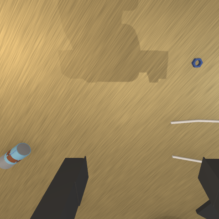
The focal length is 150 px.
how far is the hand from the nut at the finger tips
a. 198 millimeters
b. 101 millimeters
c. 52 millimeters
a
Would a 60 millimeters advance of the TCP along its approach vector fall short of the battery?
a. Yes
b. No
a
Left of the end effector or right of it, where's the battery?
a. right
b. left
b
